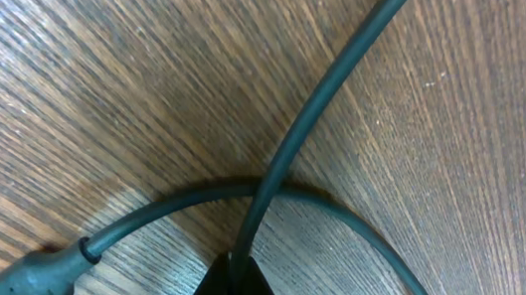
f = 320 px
(1) Check whether the black plug @ x=28, y=291 sits less than 21 millimeters away from the jaw tips.
A) Yes
B) No
Solution: B) No
